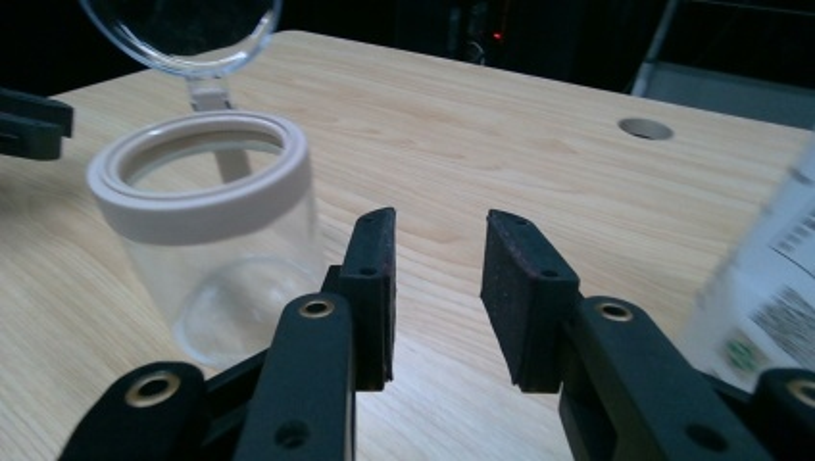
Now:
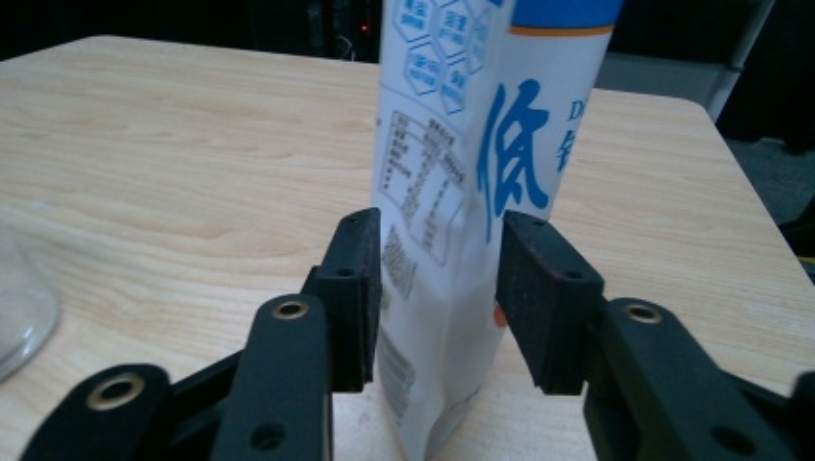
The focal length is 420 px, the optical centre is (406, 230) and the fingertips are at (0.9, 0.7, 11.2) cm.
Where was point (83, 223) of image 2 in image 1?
[324, 209]
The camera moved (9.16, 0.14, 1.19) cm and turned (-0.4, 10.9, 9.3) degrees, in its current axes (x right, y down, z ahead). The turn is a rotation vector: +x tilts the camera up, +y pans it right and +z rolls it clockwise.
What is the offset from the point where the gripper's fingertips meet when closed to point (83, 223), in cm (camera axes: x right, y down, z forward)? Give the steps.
Same point in image 1: (324, 209)
Lens distortion: small
Without the rotation = (324, 209) rotated by (0.4, -10.9, -9.3) degrees = (234, 226)
Parallax in x = 234 − 83 = 151 px
Pixels from centre = 234 − 406 = -172 px
Depth = (focal length × move right − pixels from centre × move ahead) ÷ parallax = (420 × 9.16 − (-172) × 1.19) ÷ 151 = (3847.2 − (-204.68)) ÷ 151 = 4051.88 ÷ 151 = 26.8 cm
Right of the camera ≈ -20.9 cm
Down from the camera ≈ -0.4 cm
From the fingertips = (right, down, depth) − fingertips = (-20.9, -0.4, 26.8) − (0.9, 0.7, 11.2) = (-21.8, -1.1, 15.6) cm
Between the fingers? no
